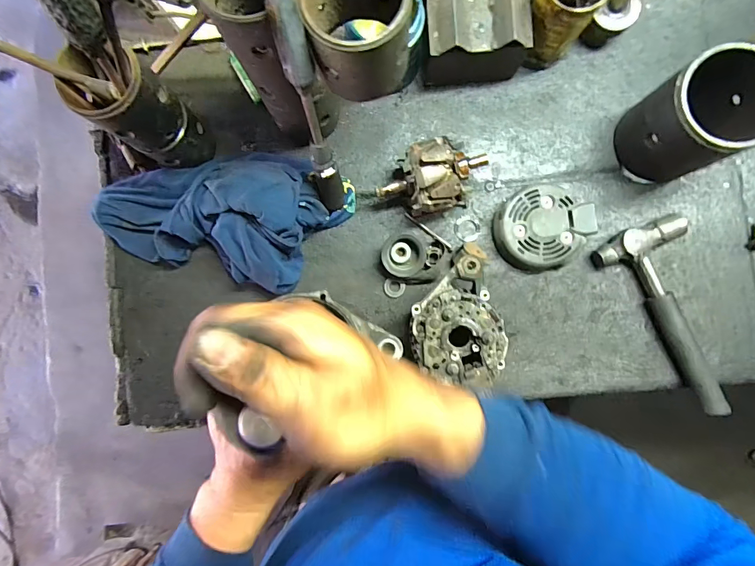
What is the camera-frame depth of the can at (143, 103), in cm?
43.7
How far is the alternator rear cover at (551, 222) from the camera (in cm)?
49.2
